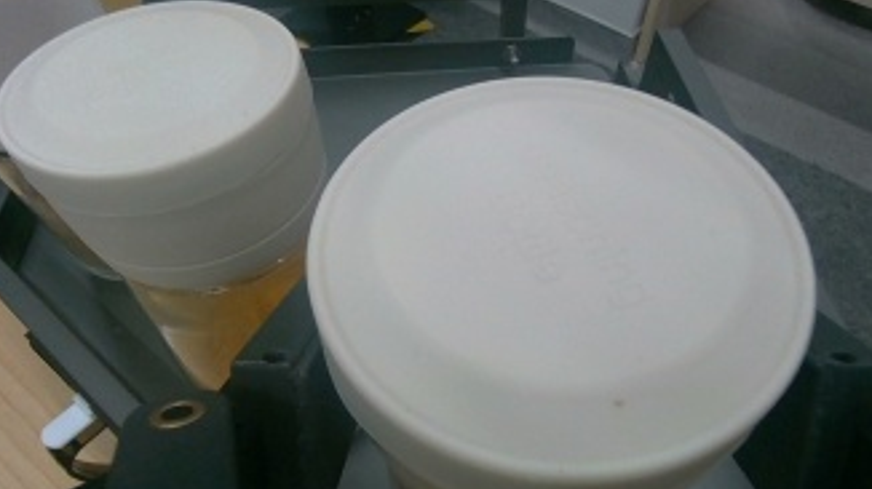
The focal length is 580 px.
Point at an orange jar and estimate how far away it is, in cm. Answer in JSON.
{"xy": [164, 140], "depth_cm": 9.6}
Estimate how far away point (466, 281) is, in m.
0.062
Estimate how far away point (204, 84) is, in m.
0.103
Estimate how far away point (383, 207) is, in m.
0.068
